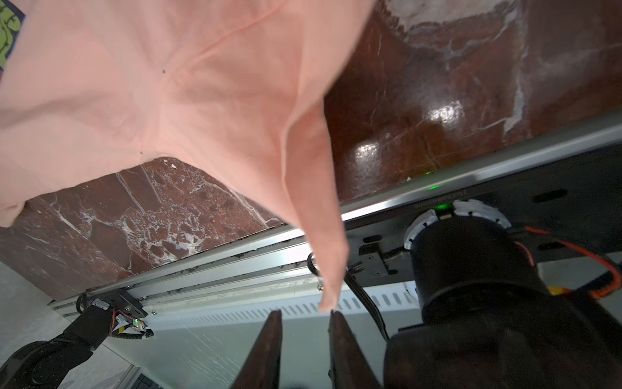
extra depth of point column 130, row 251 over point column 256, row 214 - 4 inches
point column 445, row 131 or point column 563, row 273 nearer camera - point column 445, row 131
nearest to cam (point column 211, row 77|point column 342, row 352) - point column 342, row 352
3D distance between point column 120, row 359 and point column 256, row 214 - 32 inches
